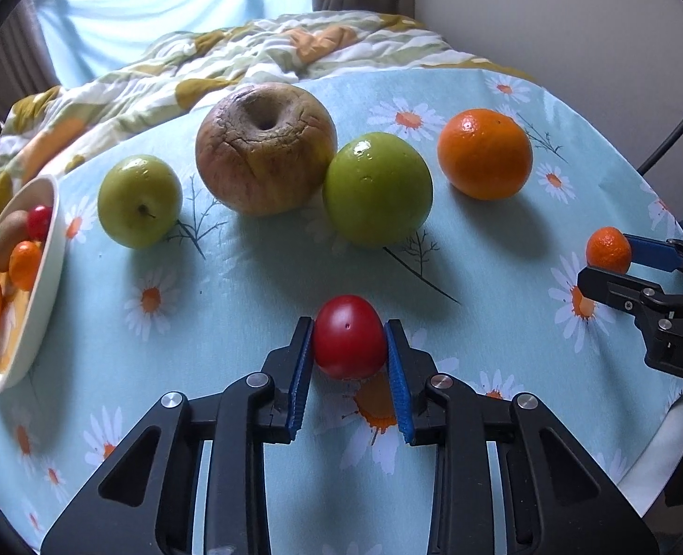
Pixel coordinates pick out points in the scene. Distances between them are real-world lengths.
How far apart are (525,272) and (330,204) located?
0.381 feet

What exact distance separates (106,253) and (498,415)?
0.23 metres

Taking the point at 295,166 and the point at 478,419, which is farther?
the point at 295,166

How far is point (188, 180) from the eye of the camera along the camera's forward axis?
172 millimetres

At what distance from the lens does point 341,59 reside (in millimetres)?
588

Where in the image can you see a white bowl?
(48, 276)

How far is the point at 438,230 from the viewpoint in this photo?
6.05 inches

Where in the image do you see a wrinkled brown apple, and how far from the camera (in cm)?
(266,147), 10.8 cm

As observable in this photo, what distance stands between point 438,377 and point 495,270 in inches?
3.50

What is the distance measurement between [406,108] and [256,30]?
2.829 feet

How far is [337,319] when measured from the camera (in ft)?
0.36

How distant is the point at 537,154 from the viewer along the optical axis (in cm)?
18.4

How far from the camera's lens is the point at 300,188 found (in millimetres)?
123

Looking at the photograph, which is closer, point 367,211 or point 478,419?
point 478,419

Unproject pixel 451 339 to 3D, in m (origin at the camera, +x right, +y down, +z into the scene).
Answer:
(0.052, 0.030, 0.129)

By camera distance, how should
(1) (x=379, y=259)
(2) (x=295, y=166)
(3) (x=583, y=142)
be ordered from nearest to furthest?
(2) (x=295, y=166), (1) (x=379, y=259), (3) (x=583, y=142)

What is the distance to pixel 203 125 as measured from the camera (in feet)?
0.36

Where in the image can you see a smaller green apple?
(139, 201)

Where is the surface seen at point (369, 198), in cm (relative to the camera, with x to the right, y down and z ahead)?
(1.1, -3.2, 11.3)

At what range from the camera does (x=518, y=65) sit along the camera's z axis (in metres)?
0.55

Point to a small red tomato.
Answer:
(349, 337)
